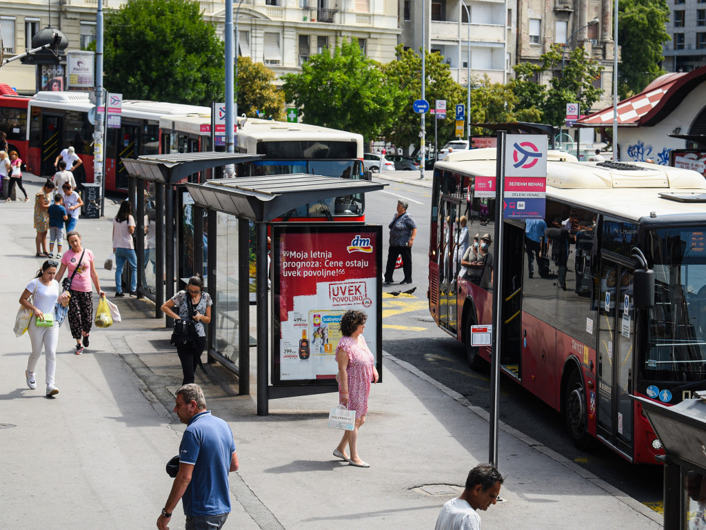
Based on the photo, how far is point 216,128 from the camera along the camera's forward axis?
76.7 ft

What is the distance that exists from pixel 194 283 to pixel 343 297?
1722mm

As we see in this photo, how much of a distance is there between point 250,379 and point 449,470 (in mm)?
4350

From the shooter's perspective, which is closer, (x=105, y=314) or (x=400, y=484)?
(x=400, y=484)

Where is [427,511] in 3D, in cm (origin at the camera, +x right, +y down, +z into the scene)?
(63, 206, 884)

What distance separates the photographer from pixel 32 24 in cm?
6410

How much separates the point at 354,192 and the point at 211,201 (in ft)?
7.16

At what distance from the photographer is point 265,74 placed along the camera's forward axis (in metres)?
64.3

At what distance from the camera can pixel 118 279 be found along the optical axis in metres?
19.5

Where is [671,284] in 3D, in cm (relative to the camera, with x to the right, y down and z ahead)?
(276, 17, 908)

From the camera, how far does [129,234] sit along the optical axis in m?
18.6

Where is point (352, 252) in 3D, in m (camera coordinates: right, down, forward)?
(0.00, -0.14, 11.92)

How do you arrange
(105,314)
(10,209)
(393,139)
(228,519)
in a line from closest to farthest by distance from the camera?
(228,519) → (105,314) → (10,209) → (393,139)

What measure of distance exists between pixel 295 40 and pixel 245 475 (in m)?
64.7

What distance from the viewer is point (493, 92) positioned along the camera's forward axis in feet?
229

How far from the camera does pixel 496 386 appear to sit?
9107 millimetres

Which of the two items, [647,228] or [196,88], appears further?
[196,88]

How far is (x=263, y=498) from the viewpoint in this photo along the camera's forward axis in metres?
9.09

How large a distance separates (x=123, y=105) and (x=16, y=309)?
18117 millimetres

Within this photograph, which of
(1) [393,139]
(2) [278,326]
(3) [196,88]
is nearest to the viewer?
(2) [278,326]

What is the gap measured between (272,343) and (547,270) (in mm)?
3212

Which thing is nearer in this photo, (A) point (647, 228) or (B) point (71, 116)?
(A) point (647, 228)

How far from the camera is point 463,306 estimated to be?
15296 millimetres
